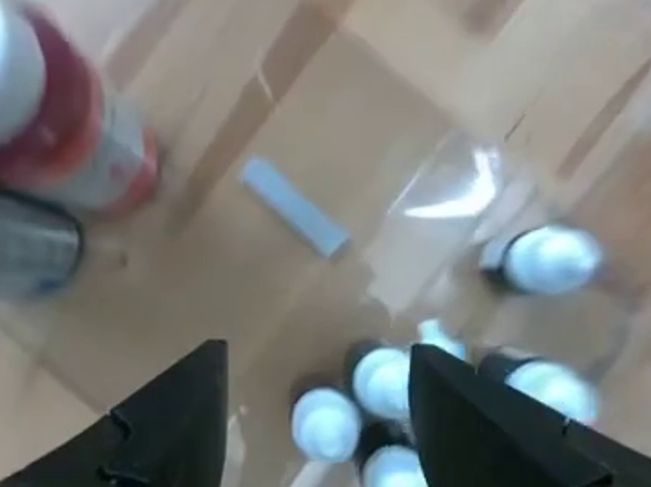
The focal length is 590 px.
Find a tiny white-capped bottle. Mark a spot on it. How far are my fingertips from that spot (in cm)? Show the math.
Where the fingertips would meet: pixel (331, 373), depth ≈ 11.0 cm
Tiny white-capped bottle: pixel (544, 263), depth ≈ 14.6 cm
Ahead = object depth - fingertip depth = 14.6 - 11.0 = 3.6 cm
Right of the fingertips ≈ 5.7 cm
Down from the fingertips ≈ -2.1 cm
Distance = √(ahead² + right² + down²) = √(3.6² + 5.7² + (-2.1)²) = 7.1 cm
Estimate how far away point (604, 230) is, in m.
0.191
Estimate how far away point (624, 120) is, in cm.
19.1
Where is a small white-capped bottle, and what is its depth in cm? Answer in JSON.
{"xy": [548, 381], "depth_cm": 14.7}
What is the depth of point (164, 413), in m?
0.075
